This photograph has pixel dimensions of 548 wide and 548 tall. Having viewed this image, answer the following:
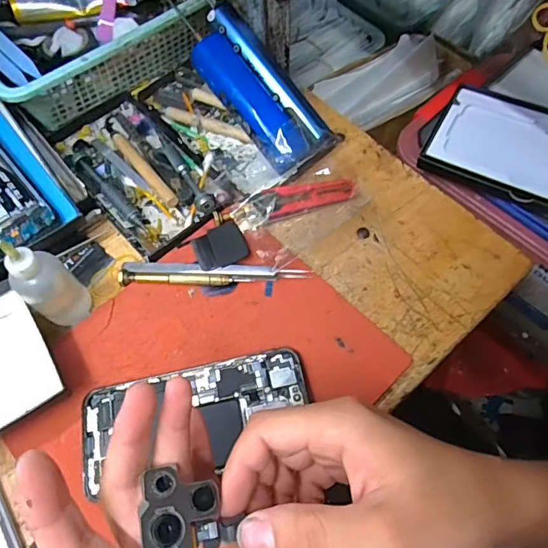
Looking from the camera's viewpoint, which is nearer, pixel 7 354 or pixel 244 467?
pixel 244 467

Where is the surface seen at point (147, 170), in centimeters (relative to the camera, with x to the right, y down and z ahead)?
(-11.5, -9.5, 43.7)

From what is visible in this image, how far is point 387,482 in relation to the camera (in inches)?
8.42

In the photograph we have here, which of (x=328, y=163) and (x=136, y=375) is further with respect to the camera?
(x=328, y=163)

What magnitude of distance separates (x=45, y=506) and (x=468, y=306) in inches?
12.56

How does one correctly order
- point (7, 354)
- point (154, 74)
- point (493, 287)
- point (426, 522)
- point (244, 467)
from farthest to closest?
point (154, 74) > point (493, 287) > point (7, 354) > point (244, 467) > point (426, 522)

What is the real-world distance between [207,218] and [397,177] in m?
0.177

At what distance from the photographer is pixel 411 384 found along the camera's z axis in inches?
14.12

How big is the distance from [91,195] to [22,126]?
88mm

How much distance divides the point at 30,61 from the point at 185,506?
0.411 metres

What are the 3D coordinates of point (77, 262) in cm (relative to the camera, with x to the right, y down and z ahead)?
(-16.8, -0.9, 40.9)

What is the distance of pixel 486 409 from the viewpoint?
0.901 meters

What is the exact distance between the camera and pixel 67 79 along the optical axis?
43.1cm

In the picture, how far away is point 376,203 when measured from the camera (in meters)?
0.427

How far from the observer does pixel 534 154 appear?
1.444 ft

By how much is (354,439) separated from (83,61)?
379 millimetres

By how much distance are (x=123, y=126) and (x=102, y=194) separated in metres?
0.086

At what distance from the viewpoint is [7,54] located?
43.4cm

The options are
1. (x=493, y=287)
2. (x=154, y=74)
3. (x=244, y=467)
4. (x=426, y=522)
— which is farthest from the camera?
(x=154, y=74)

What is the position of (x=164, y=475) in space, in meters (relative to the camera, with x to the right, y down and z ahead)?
(-0.052, 0.095, 0.227)

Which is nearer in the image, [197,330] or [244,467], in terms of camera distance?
[244,467]

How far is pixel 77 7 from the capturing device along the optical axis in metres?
0.459

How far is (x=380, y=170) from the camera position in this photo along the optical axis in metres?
0.445
